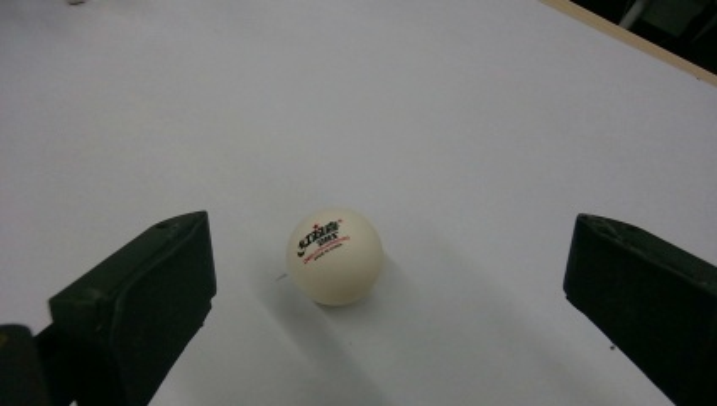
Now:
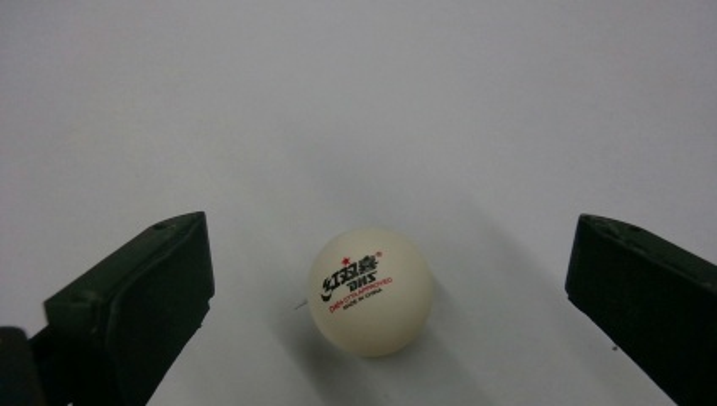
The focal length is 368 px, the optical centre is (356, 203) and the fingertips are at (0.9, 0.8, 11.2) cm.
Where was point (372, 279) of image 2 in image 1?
[335, 237]
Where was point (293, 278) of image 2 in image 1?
[274, 257]
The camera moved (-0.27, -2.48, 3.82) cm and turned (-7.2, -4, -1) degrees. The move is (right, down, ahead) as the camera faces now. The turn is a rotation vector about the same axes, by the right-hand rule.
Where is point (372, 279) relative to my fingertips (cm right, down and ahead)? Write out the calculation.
Match in image 1: (335, 237)
Lens distortion: small
Without the rotation = (335, 237) rotated by (7.2, 4, 1) degrees = (361, 190)
Shift in y = 190 - 279 = -89 px
Pixels from centre = 190 - 203 = -13 px
Depth = (focal length · move down - pixels from centre · move ahead) / shift = (368 · (-2.48) - (-13) · 3.82) / (-89) = (-912.64 - (-49.66)) / (-89) = -862.98 / (-89) = 9.7 cm
Right of the camera = (x - centre x) · depth / focal length = (372 - 356) · 9.7 / 368 = 0.4 cm
Down from the camera = (y - centre y) · depth / focal length = (279 - 203) · 9.7 / 368 = 2.0 cm
From the fingertips = (right, down, depth) - fingertips = (0.4, 2.0, 9.7) - (0.9, 0.8, 11.2) = (-0.5, 1.2, -1.5) cm
Is that point where the fingertips would close? yes
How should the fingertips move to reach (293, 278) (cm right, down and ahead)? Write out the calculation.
Match in image 1: (274, 257)
Lens distortion: small
Without the rotation = (274, 257) rotated by (7.2, 4, 1) degrees = (301, 209)
Shift in y = 209 - 278 = -69 px
Pixels from centre = 209 - 203 = 6 px
Depth = (focal length · move down - pixels from centre · move ahead) / shift = (368 · (-2.48) - 6 · 3.82) / (-69) = (-912.64 - 22.92) / (-69) = -935.56 / (-69) = 13.6 cm
Right of the camera = (x - centre x) · depth / focal length = (293 - 356) · 13.6 / 368 = -2.3 cm
Down from the camera = (y - centre y) · depth / focal length = (278 - 203) · 13.6 / 368 = 2.8 cm
From the fingertips = (right, down, depth) - fingertips = (-2.3, 2.8, 13.6) - (0.9, 0.8, 11.2) = (-3.2, 2.0, 2.4) cm
Is that point where the fingertips would close? no
